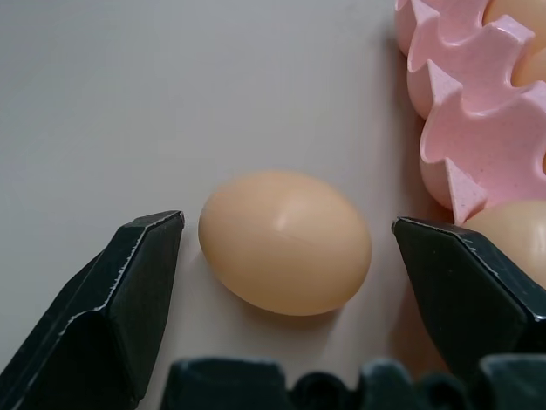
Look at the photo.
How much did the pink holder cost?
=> Can't tell from the photo
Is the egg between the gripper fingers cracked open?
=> No, it looks whole
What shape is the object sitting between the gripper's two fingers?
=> Oval, like an egg
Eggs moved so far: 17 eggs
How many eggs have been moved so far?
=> 17 eggs
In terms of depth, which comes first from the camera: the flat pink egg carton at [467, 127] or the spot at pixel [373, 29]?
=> The flat pink egg carton at [467, 127].
